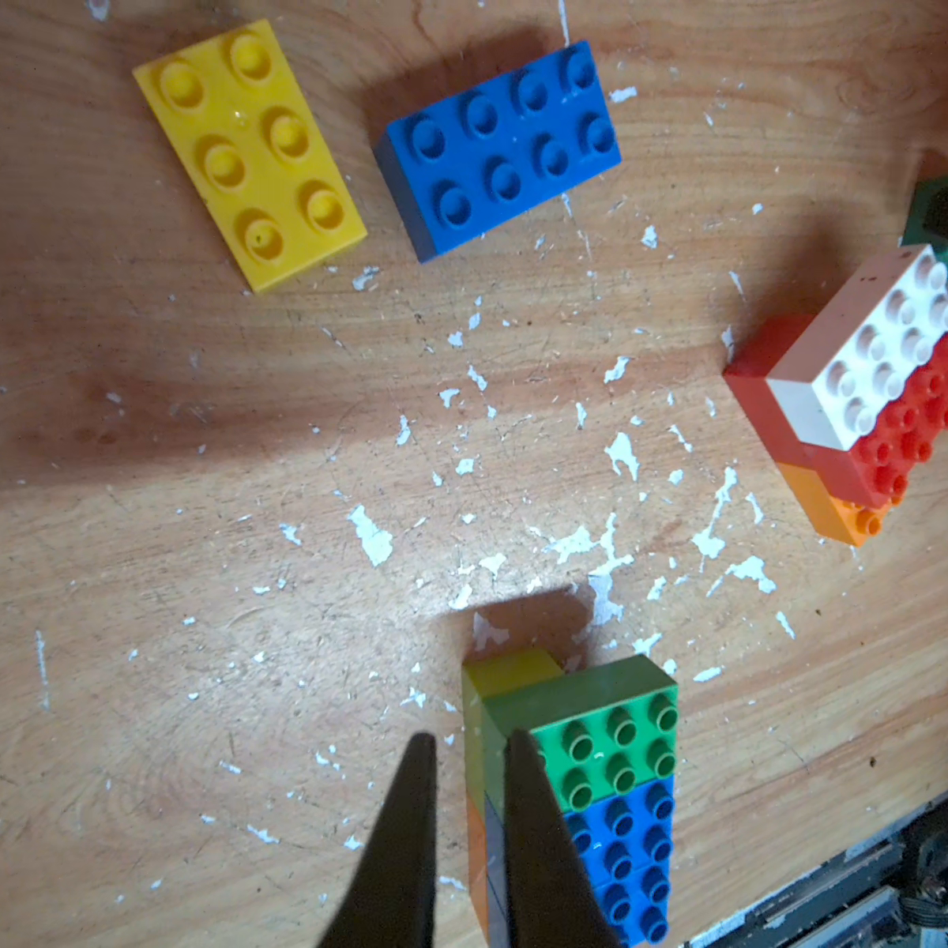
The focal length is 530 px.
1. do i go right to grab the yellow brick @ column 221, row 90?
no
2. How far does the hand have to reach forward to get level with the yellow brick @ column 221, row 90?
79 mm
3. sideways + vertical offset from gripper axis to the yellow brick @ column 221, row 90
left by 56 mm, up by 104 mm
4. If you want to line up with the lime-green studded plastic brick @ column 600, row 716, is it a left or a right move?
right
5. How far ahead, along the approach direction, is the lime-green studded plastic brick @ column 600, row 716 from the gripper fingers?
53 mm
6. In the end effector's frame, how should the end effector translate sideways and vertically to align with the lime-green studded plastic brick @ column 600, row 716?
right by 41 mm, down by 54 mm
